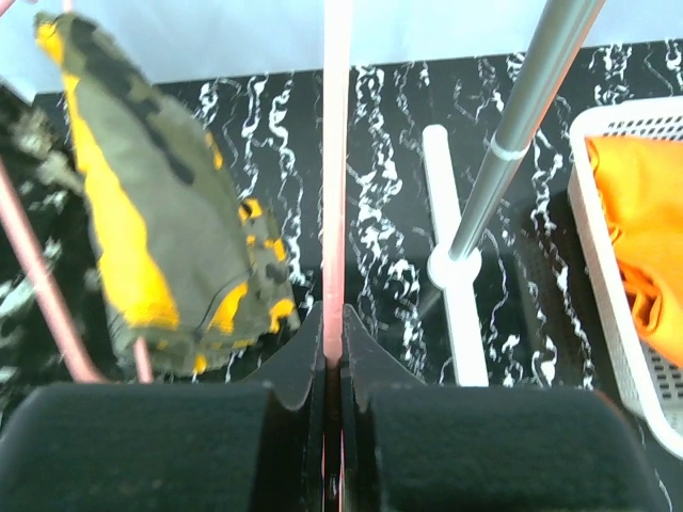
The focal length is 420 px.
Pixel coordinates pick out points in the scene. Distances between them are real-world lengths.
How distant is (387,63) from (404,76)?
0.034m

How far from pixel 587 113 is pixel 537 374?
0.948 ft

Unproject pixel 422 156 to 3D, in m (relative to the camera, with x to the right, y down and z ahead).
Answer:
(0.106, -0.139, 0.556)

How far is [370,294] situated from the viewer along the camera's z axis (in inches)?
19.59

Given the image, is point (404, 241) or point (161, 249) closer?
point (161, 249)

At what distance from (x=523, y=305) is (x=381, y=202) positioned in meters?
0.212

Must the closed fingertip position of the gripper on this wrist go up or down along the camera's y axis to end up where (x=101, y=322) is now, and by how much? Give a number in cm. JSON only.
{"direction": "down", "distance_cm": 3.9}

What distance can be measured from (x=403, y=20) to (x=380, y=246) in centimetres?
30.5

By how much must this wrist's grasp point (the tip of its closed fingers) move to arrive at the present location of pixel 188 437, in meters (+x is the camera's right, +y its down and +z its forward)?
(-0.012, -0.004, -0.113)

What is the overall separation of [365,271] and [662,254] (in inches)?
13.02

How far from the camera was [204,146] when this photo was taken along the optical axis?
0.390 metres

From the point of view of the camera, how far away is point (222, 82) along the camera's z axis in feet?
2.027

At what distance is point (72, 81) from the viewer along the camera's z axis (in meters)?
0.293

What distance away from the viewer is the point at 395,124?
0.575m

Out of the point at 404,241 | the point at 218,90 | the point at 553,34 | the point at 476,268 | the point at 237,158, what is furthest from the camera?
the point at 218,90

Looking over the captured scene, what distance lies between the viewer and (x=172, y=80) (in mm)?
623

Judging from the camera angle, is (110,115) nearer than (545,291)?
Yes

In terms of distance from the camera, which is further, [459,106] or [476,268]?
[459,106]

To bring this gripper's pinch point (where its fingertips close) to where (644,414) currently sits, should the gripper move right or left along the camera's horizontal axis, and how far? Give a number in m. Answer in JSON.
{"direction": "right", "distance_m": 0.026}

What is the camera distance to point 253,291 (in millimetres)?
417

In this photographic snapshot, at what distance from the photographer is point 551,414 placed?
33 millimetres

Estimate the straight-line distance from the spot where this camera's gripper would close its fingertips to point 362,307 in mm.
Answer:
347

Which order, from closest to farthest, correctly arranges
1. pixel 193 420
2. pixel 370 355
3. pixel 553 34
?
1. pixel 193 420
2. pixel 370 355
3. pixel 553 34

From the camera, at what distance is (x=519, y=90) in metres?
0.217

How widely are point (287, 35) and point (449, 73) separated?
0.236m

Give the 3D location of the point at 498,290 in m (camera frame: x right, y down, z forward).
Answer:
(0.184, 0.036, 0.491)

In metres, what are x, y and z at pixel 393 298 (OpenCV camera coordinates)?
(0.060, 0.045, 0.495)
